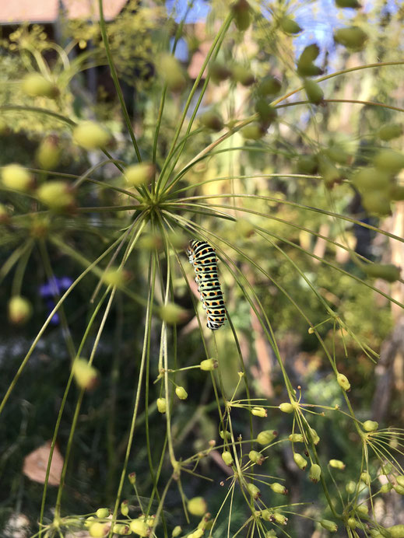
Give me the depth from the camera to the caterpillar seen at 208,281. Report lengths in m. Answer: The caterpillar seen at 208,281 sits 0.226 m from the camera.
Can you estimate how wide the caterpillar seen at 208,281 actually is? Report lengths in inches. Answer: The estimated width of the caterpillar seen at 208,281 is 0.3 in.
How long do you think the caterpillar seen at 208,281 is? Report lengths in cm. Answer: End to end, the caterpillar seen at 208,281 spans about 2.9 cm.
